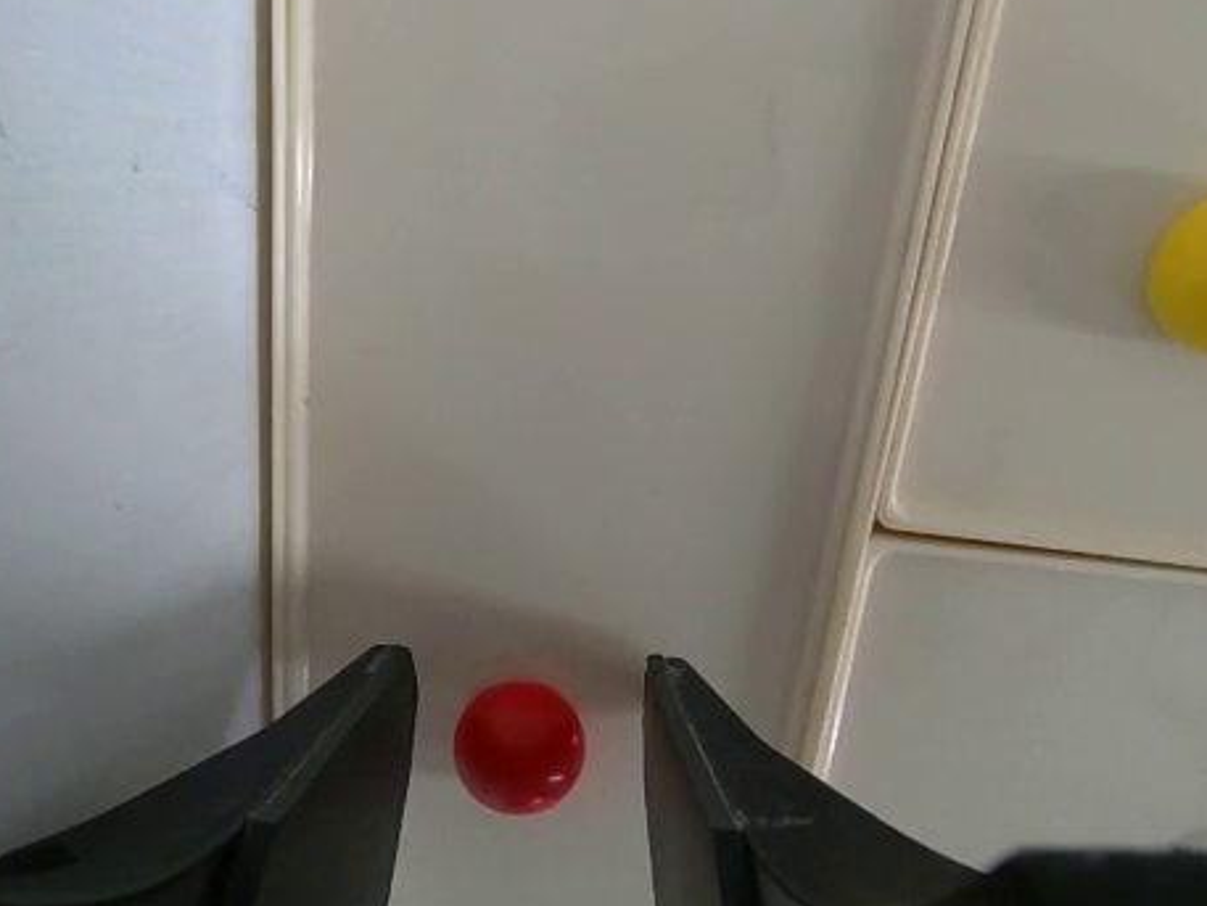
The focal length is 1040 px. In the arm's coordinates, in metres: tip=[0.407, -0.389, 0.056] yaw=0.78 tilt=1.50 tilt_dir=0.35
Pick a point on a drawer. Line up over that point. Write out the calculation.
Drawer: at (1039, 696)
Spot straight below the gripper: (517, 674)
Offset right in the image ≈ 0.004 m
Offset up in the image ≈ 0.001 m
Image right, in the arm's axes = (cos(yaw), sin(yaw)) = (cos(0.78), sin(0.78)) = (0.711, 0.703)
Image up, in the arm's axes = (-sin(yaw), cos(yaw)) = (-0.703, 0.711)
Move = offset right × image right + offset up × image up = 0.004 × (0.711, 0.703) + 0.001 × (-0.703, 0.711) = (0.002, 0.004) m
New position = tip + move = (0.407, -0.389) + (0.002, 0.004) = (0.409, -0.385) m
Length of the move = √(0.002² + 0.004²) = 0.004 m
Lined up before moving (within 0.02 m)? 0.004 < 0.02, so yes
